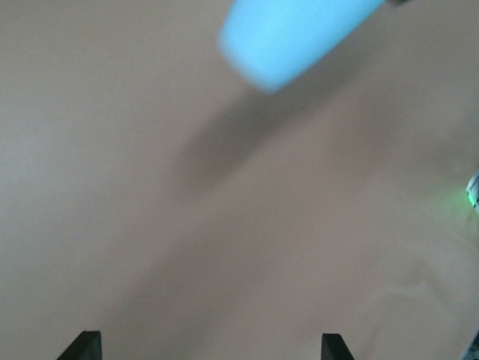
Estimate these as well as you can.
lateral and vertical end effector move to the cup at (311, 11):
Right by 2.8 inches, then up by 8.0 inches.
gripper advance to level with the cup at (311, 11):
6.3 inches.
